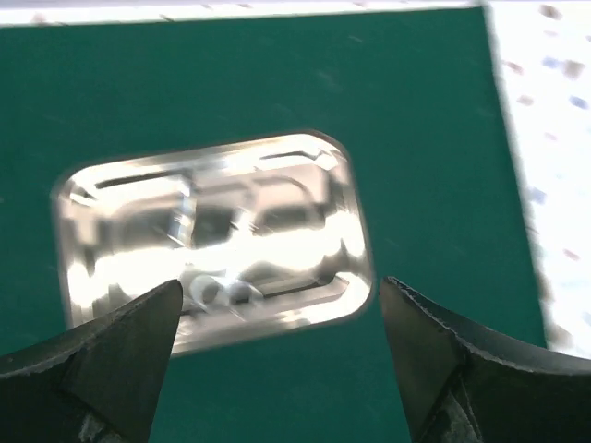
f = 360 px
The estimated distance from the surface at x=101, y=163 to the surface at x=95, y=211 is 0.043 m.
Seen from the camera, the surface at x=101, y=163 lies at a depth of 0.312 m.
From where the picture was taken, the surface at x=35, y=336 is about 0.287 m away.
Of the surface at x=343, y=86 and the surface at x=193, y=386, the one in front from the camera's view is the surface at x=193, y=386.
